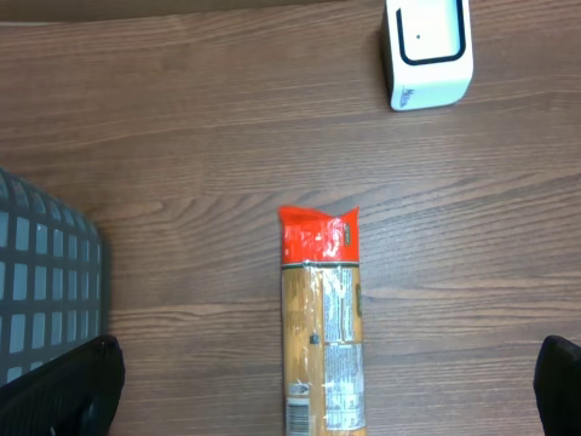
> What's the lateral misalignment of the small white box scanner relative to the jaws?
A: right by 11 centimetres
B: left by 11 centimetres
A
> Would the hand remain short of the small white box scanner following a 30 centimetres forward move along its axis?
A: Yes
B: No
A
